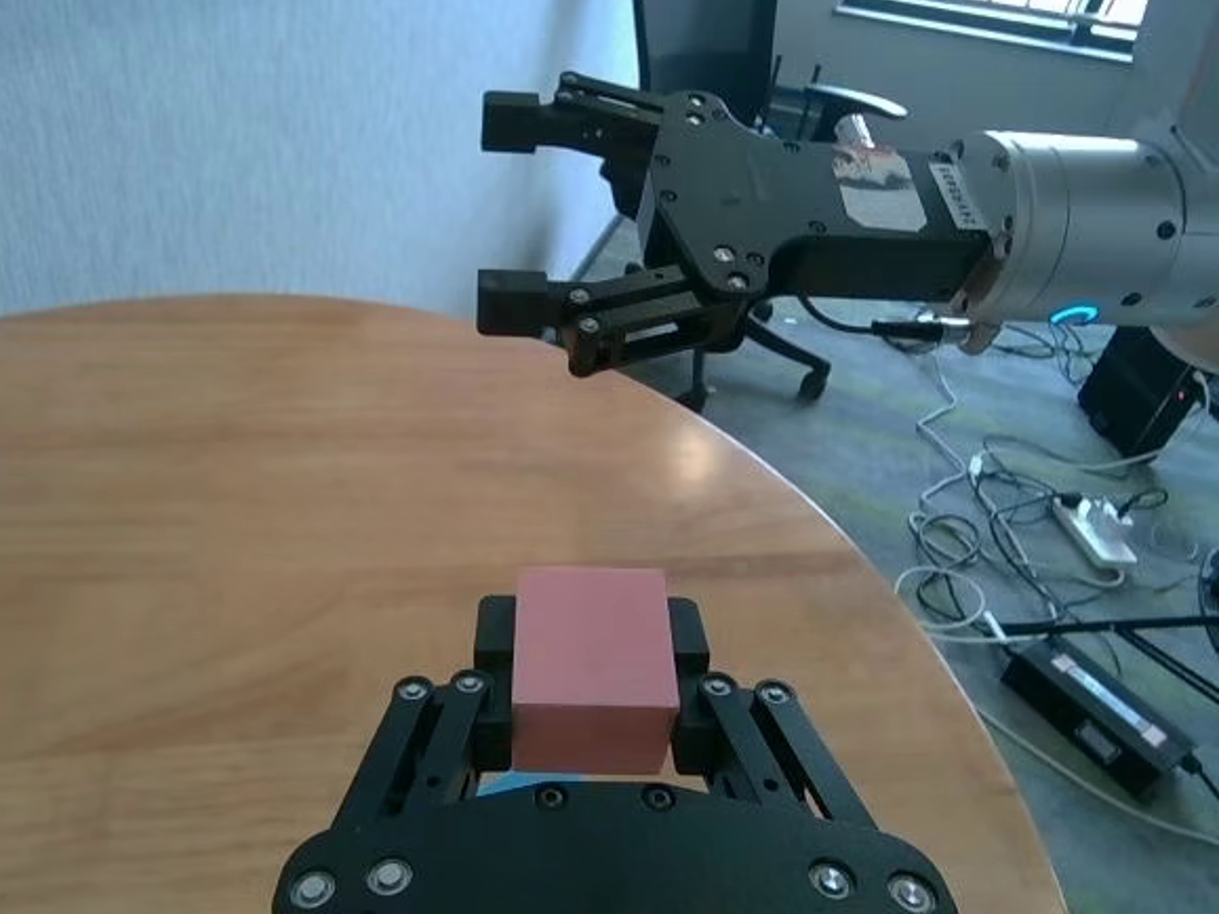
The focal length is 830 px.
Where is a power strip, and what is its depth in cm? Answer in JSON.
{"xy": [1089, 519], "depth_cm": 149.2}
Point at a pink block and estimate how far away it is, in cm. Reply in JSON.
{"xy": [594, 670], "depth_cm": 14.6}
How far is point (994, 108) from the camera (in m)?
2.917
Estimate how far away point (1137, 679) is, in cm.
123.2
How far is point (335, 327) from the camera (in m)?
0.491
